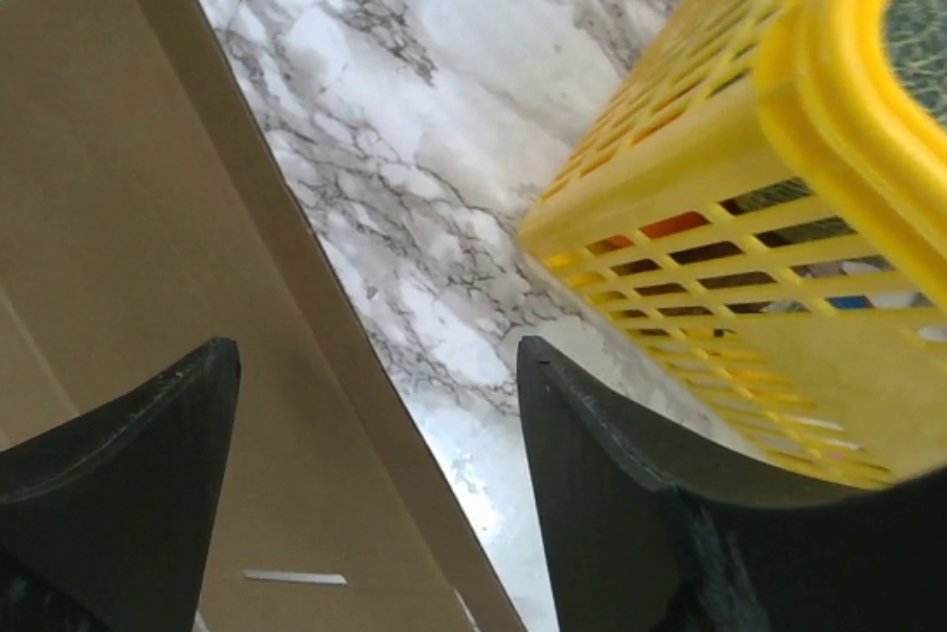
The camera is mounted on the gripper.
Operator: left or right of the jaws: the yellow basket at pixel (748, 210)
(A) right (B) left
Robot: A
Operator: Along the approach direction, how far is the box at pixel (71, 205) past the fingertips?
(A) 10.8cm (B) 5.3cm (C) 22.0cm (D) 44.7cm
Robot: B
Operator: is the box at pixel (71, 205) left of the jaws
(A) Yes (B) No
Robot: A
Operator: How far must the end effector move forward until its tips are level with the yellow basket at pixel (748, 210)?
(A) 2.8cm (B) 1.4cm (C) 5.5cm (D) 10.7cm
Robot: C
